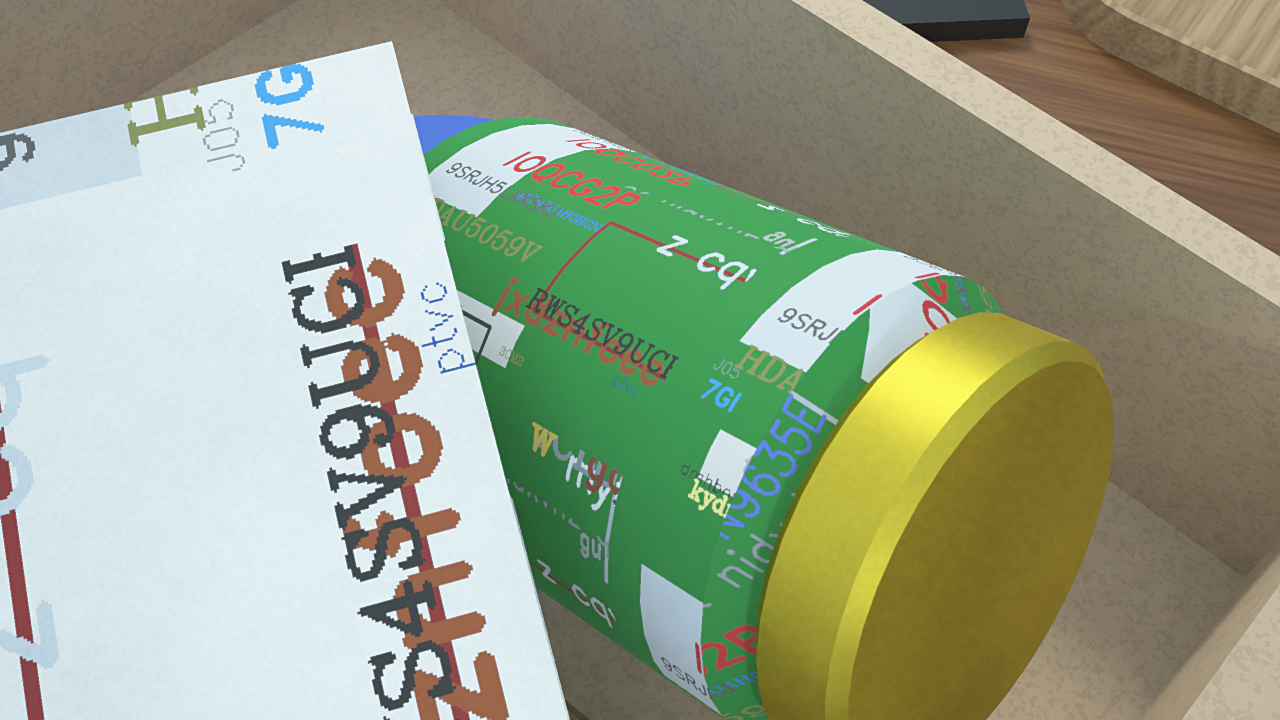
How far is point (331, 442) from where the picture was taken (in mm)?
177

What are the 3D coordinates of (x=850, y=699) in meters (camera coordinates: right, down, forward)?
(0.026, 0.041, 0.166)

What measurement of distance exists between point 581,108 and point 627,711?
164mm

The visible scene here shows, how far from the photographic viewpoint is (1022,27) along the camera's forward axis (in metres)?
0.38

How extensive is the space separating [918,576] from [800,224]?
0.06 meters

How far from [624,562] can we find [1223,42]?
28.5cm

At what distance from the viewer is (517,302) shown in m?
0.20

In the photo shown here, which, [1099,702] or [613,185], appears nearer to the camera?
[613,185]

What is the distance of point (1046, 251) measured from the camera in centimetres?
27.1

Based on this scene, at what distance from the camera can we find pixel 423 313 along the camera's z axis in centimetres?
18.3

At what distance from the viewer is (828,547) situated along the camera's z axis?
162 mm

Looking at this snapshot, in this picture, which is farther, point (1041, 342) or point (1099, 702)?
point (1099, 702)

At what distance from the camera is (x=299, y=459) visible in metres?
0.18

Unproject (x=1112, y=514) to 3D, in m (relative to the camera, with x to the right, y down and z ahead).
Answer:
(0.103, 0.034, 0.296)

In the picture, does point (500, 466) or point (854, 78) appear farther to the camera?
point (854, 78)

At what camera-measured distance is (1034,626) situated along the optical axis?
0.20 m

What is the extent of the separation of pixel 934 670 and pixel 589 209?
0.08 m

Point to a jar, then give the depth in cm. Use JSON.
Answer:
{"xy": [766, 434], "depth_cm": 16.8}
